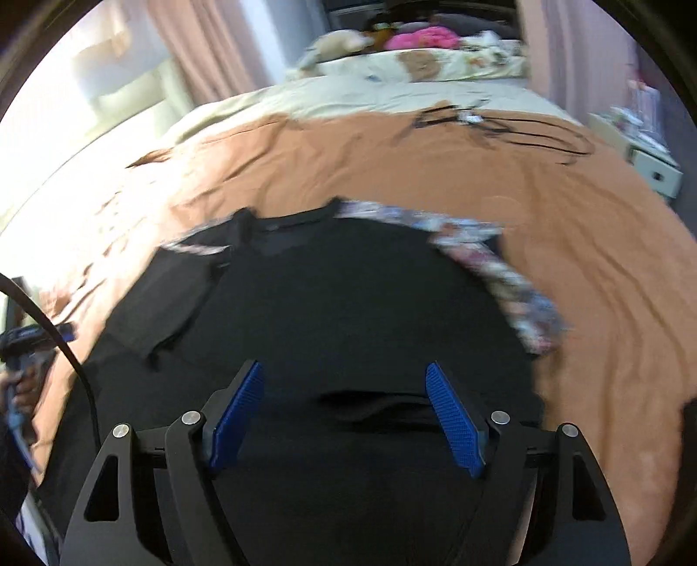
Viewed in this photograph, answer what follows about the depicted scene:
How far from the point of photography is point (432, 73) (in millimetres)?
934

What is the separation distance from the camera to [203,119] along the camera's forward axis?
0.843 m

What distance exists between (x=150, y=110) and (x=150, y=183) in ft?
2.283

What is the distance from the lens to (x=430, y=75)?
0.943 meters

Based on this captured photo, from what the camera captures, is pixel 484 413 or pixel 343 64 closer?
pixel 484 413

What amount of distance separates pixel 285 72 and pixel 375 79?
46.4 cm

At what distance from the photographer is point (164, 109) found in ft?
3.299

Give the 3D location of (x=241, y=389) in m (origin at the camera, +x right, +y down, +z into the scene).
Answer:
(-0.035, 0.031, 0.087)

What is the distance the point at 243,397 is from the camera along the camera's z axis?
0.281 ft

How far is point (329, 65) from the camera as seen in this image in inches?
39.72

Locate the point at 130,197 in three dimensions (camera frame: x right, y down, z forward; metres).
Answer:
(-0.740, -0.355, 0.702)

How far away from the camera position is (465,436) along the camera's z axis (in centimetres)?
7.0

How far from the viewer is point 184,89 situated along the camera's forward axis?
41.00 inches

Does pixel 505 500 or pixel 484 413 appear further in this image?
pixel 484 413

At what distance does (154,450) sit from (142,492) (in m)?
0.015

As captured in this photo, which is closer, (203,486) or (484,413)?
(203,486)

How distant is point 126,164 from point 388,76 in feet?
4.251

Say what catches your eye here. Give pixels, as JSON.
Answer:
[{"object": "blanket", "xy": [587, 261]}, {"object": "patterned sleeve", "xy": [514, 278]}, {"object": "shirt", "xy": [348, 304]}]
